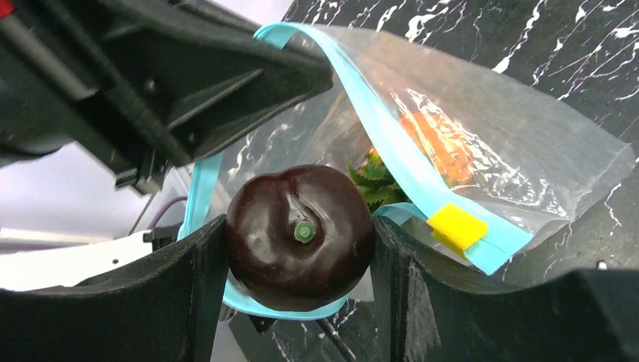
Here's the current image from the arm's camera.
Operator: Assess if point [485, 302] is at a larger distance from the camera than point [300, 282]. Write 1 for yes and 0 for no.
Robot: 0
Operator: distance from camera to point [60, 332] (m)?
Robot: Close to 0.050 m.
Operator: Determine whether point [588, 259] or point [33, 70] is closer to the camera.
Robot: Closer: point [33, 70]
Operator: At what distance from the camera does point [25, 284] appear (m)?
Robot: 0.320 m, roughly.
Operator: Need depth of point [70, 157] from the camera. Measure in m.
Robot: 0.556 m from the camera.
